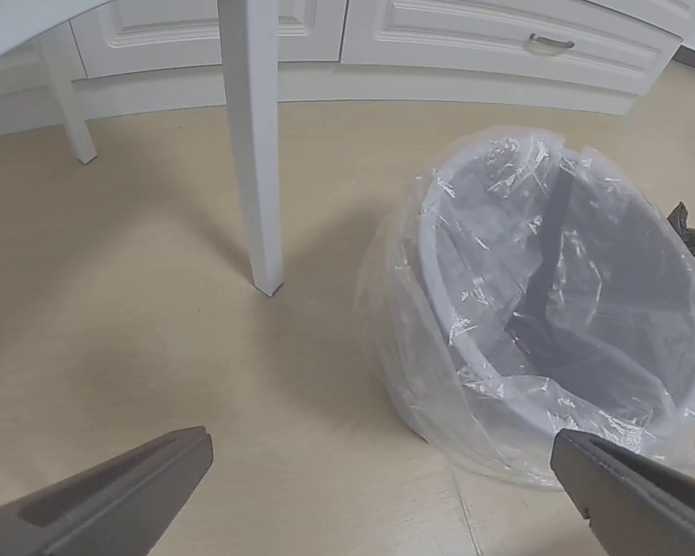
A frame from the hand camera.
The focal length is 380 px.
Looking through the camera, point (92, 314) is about 40 cm away.
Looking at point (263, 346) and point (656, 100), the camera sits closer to point (263, 346).
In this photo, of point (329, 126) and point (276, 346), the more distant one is point (329, 126).
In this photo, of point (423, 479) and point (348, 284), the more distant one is point (348, 284).
